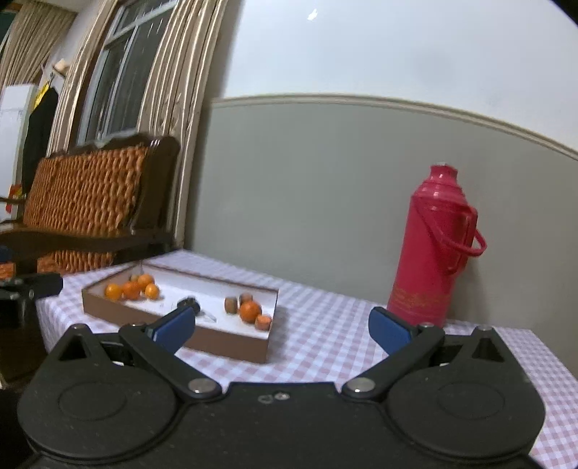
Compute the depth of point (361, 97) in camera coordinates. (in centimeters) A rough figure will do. 67 cm, roughly.
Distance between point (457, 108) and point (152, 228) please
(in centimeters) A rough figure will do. approx 103 cm
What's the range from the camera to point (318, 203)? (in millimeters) That's 751 mm.
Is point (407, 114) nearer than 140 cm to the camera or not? yes
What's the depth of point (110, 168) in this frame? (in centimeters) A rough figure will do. Somewhere near 85 cm.
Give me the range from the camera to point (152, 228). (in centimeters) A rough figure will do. Maybe 84 cm.
